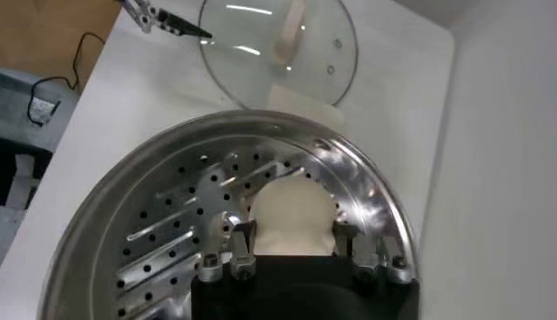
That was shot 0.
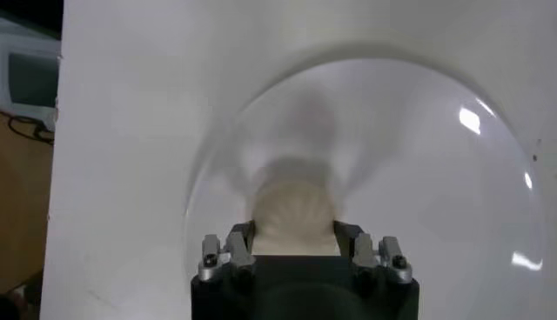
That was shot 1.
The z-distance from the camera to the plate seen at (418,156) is 25.7 cm.
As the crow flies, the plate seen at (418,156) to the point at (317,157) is 9.2 cm.
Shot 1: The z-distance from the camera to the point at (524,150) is 27.0 cm.
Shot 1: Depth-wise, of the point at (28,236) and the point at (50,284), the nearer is the point at (50,284).
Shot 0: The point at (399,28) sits 55.2 cm from the camera.
